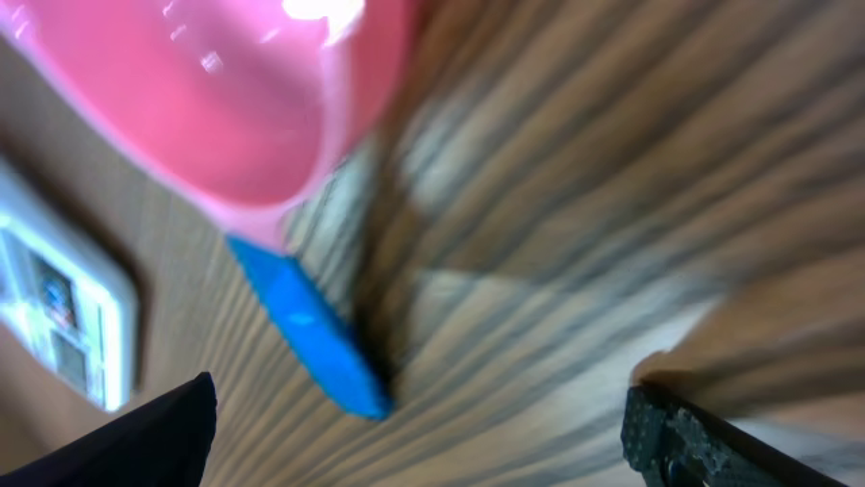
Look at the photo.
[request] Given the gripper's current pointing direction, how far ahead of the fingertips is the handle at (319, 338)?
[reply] 1.0in forward.
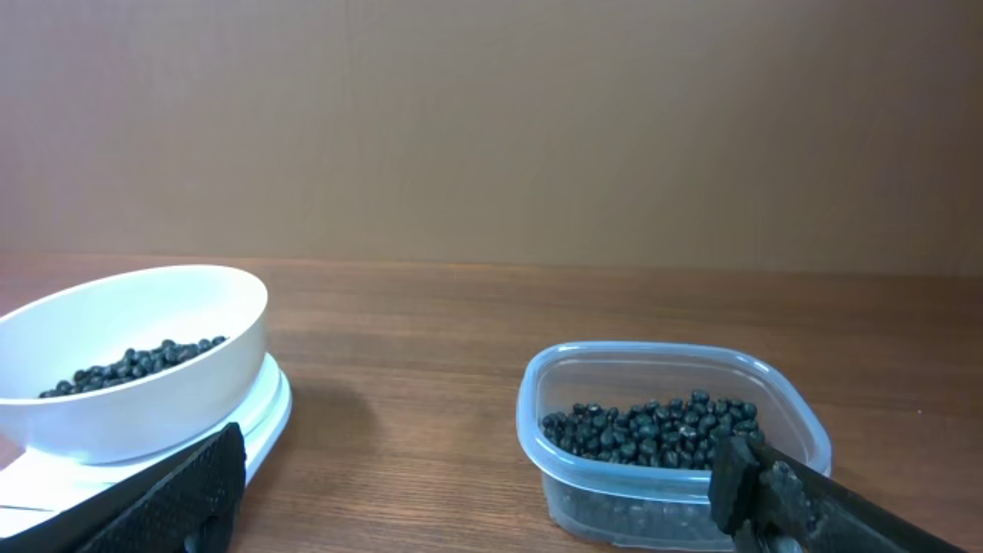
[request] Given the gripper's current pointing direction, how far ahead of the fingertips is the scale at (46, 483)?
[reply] 5.7in forward.
